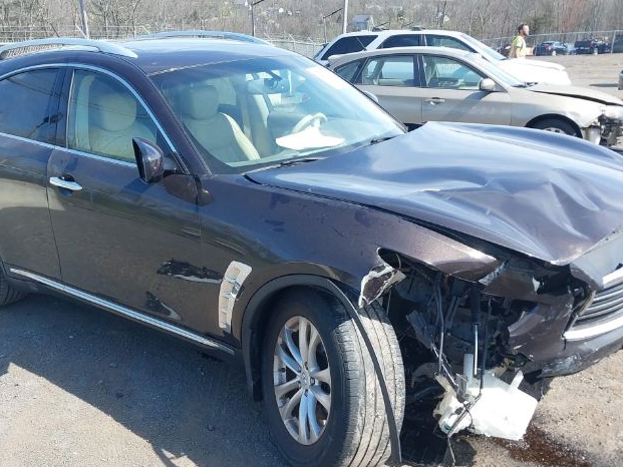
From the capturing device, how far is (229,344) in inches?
127

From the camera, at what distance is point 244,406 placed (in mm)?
3585

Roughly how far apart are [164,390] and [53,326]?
136 centimetres

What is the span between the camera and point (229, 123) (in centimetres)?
353

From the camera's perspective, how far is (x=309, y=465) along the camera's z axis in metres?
2.83

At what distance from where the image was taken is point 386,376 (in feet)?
8.64

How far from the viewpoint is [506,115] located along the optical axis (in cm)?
895

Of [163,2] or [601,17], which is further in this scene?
[601,17]

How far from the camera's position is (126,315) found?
3.70 m

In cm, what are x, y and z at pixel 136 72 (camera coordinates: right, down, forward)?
(-98, -90, 359)

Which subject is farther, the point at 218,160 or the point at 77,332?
the point at 77,332

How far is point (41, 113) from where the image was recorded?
406 centimetres

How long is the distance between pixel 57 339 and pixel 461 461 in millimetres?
2855

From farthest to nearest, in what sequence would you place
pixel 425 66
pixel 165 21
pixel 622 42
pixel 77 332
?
pixel 622 42 → pixel 165 21 → pixel 425 66 → pixel 77 332

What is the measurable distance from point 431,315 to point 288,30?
53.3 meters

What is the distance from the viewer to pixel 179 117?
3.41m

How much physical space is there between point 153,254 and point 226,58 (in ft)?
4.35

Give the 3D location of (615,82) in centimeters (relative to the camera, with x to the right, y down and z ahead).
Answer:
(988, -490, 2202)

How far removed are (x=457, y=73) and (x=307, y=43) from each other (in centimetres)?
1880

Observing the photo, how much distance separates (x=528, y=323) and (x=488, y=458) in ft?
3.09

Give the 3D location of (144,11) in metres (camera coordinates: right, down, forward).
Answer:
(-10.32, -13.74, 39.95)

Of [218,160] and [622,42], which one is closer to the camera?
[218,160]

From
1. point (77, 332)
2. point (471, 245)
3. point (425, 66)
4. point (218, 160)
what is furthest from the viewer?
point (425, 66)
